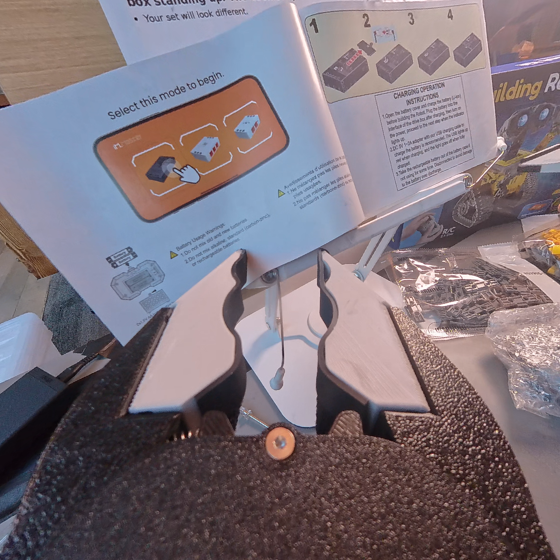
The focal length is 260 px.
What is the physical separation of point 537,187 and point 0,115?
0.603 meters

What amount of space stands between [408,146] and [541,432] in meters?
0.254

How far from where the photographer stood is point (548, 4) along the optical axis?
0.353 metres

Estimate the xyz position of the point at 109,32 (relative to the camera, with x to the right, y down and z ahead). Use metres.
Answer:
(-0.079, -0.116, 0.124)

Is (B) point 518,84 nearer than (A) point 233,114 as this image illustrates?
No

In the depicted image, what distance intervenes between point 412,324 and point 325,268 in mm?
49

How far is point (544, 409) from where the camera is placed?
0.196 m

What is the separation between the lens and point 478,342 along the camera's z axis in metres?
0.273

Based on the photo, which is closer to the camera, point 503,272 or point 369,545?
point 369,545

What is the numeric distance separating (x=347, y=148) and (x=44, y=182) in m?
0.167

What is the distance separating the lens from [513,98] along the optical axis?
0.307m

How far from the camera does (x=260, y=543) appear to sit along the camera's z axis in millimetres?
40

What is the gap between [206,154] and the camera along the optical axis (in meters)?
0.137

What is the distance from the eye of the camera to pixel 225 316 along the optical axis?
3.69 inches

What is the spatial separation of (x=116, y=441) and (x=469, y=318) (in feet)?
1.110

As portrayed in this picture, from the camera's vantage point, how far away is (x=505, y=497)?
0.047 meters

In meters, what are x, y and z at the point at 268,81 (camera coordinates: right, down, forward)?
(-0.006, -0.107, 0.139)

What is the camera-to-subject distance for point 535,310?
241 millimetres

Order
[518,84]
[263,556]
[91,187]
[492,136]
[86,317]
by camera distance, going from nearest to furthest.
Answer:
[263,556], [91,187], [492,136], [518,84], [86,317]

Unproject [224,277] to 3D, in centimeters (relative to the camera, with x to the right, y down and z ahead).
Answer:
(-2.4, -0.1, 11.2)

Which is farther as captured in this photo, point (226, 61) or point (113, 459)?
point (226, 61)

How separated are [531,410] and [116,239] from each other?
0.315 metres

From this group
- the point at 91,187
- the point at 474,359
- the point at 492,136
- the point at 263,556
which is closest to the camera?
the point at 263,556
